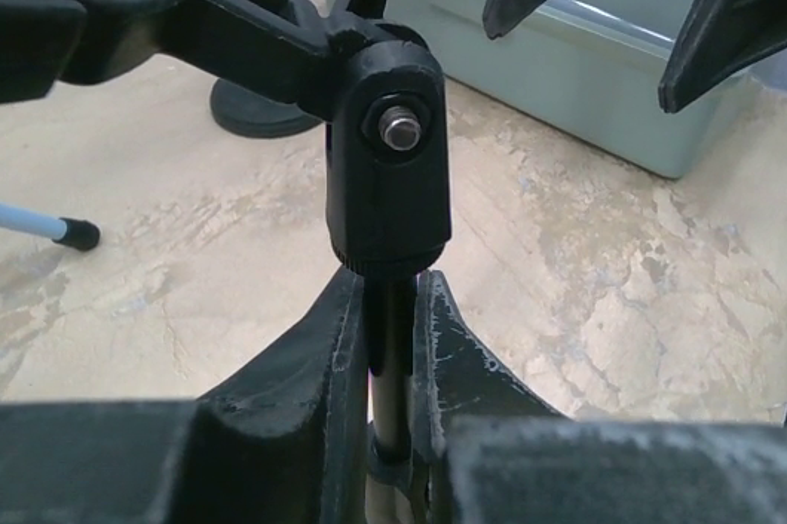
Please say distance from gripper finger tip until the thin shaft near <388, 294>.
3.2cm
